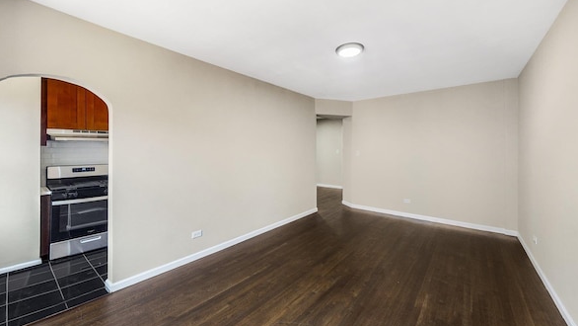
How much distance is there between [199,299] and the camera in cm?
226

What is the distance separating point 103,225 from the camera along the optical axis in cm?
342

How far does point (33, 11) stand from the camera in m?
2.04

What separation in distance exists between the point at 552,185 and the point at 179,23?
3.91 meters

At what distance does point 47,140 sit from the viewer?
3215 millimetres

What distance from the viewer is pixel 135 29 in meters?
2.42

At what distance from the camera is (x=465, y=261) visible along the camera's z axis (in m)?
2.90

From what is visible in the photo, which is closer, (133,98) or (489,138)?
(133,98)

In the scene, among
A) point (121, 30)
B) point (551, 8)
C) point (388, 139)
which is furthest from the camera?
point (388, 139)

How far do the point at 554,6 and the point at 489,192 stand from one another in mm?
3026

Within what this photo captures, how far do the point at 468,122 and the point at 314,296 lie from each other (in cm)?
410

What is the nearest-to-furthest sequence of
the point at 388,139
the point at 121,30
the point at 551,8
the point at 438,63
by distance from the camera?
the point at 551,8 < the point at 121,30 < the point at 438,63 < the point at 388,139

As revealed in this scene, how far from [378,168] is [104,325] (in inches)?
198

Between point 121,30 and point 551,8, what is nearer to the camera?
point 551,8

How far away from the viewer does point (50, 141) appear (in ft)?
10.8

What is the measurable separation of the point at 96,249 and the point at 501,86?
673 cm

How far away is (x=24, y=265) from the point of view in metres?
2.86

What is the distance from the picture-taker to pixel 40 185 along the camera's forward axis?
10.2ft

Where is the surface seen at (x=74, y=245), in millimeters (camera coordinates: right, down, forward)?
(-2798, 1082, 3172)

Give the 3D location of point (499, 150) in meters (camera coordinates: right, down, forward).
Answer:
(3.58, -0.21, 3.86)

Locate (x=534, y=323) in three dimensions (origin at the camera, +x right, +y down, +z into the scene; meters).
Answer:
(2.00, 1.30, 1.80)

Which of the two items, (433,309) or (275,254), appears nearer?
(433,309)

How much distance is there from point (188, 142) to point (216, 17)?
4.90 feet
